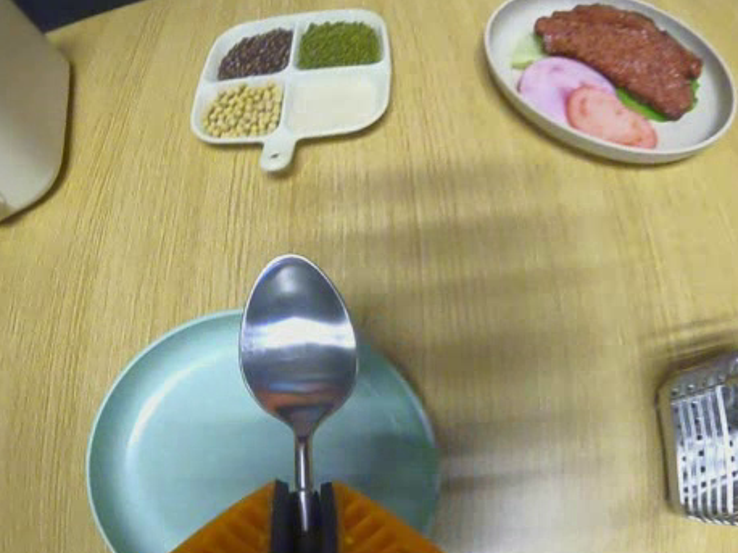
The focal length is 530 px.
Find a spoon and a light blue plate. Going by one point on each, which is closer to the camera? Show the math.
Spoon: at (297, 340), depth: about 16.1 cm
Light blue plate: at (189, 445), depth: about 30.7 cm
Depths: 16.1 < 30.7
Closer: spoon
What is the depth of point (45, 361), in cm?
37.1
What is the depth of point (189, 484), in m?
0.30
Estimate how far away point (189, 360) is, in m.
0.33
